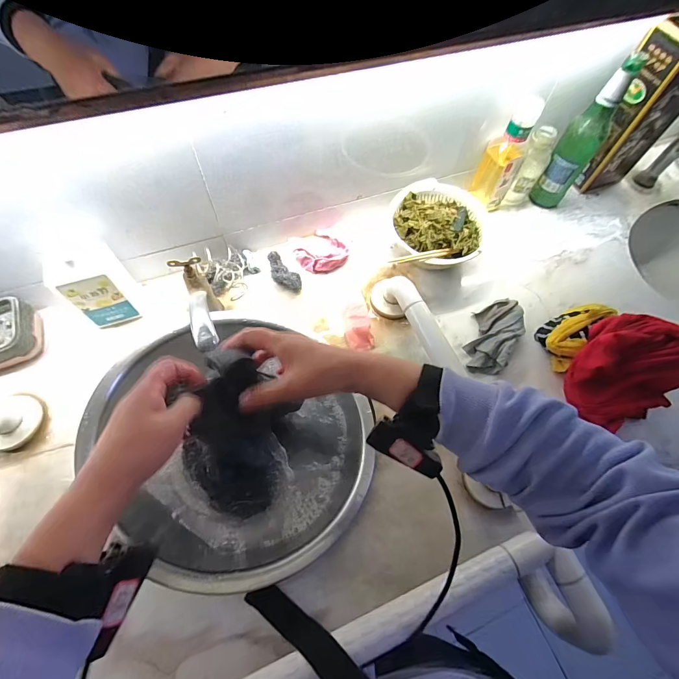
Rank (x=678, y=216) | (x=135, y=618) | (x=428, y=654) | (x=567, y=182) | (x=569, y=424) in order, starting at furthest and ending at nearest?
(x=678, y=216) > (x=567, y=182) > (x=428, y=654) > (x=135, y=618) > (x=569, y=424)

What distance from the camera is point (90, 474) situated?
244 mm

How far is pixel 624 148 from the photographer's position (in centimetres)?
69.6

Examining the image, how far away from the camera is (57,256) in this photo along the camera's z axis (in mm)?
468

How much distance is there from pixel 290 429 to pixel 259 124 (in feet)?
1.428

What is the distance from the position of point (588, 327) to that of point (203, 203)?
0.625 m

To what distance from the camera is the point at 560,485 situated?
10.17 inches

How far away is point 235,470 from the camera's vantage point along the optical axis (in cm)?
51.8

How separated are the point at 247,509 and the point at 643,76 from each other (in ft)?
3.125

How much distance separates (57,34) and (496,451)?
0.753 m

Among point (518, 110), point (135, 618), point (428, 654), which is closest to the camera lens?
point (135, 618)

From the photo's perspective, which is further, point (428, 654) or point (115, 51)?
point (115, 51)

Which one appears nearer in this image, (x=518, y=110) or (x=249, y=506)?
(x=249, y=506)

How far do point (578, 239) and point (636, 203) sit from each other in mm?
201

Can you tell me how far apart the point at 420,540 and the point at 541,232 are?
0.629 metres

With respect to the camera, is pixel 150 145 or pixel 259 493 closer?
pixel 150 145

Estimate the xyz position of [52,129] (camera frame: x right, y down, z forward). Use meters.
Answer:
(-0.315, -0.230, 0.395)

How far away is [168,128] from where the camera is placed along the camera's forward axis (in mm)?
434

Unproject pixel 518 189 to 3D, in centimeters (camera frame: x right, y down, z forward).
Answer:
(36.2, -30.2, 72.8)

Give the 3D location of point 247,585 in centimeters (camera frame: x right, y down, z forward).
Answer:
(-9.9, 26.7, 39.0)

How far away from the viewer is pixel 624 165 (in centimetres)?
76.5

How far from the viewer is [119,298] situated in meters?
0.541

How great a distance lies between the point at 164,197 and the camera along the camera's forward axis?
517 mm
